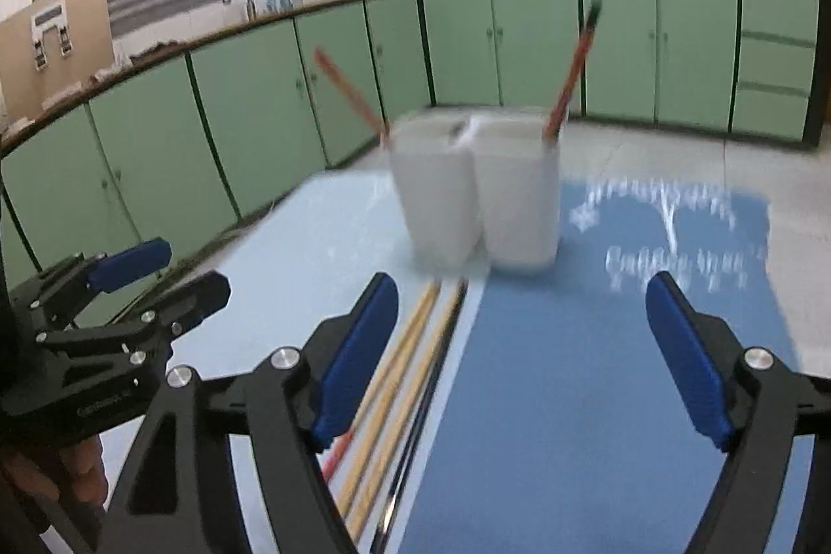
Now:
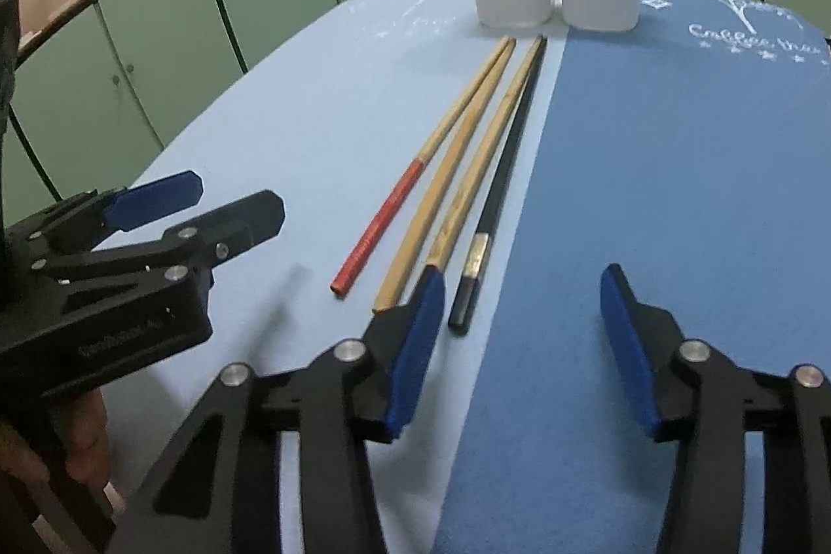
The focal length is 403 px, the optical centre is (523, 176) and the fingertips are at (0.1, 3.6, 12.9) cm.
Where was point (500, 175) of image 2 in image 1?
[409, 449]
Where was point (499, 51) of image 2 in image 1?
[423, 303]
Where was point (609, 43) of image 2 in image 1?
[524, 289]
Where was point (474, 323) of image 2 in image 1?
out of view
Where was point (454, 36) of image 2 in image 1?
[389, 271]
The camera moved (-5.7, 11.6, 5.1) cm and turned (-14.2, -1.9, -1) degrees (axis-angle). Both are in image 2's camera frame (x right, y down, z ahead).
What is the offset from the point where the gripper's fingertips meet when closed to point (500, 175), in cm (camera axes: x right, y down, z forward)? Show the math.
In image 1: (409, 449)
Lens distortion: too large to triangulate
Depth by eye ~ 18.6 cm
Right of the camera = (x - centre x) * depth / focal length = (500 - 523) * 18.6 / 403 = -1.1 cm
Down from the camera = (y - centre y) * depth / focal length = (175 - 176) * 18.6 / 403 = 0.0 cm
From the fingertips = (right, down, depth) - fingertips = (-1.1, 0.0, 18.6) - (0.1, 3.6, 12.9) = (-1.2, -3.6, 5.7) cm
Would closing now pinch that exact spot? no
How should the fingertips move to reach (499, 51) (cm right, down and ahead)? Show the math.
In image 1: (423, 303)
Lens distortion: too large to triangulate
Depth by eye ~ 28.9 cm
Right of the camera ~ -1.7 cm
Down from the camera ~ -9.3 cm
From the fingertips = (right, down, depth) - fingertips = (-1.7, -9.3, 28.9) - (0.1, 3.6, 12.9) = (-1.8, -12.9, 16.0) cm
Would closing now pinch that exact spot? no
